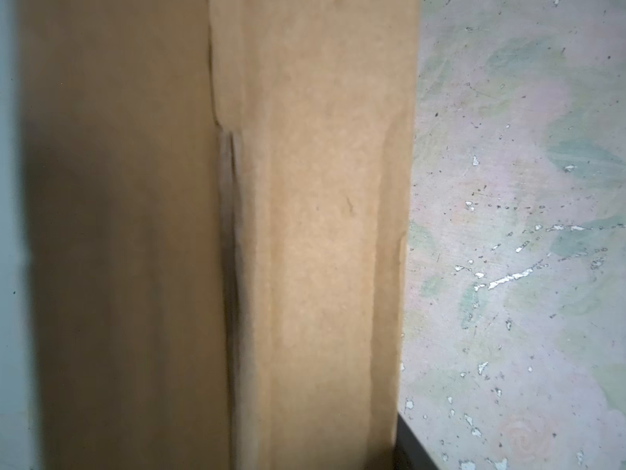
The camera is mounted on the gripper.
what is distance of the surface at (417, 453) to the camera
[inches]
2.5 in.
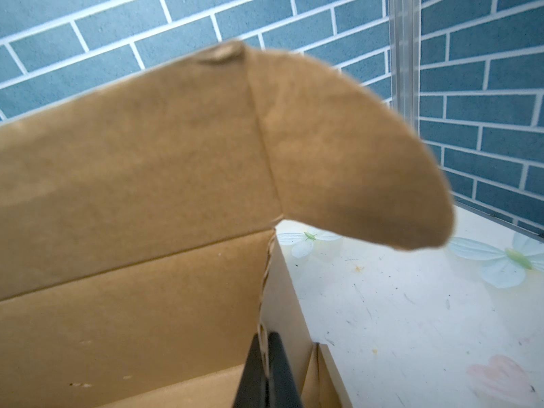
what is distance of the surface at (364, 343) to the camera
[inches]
8.9 in.
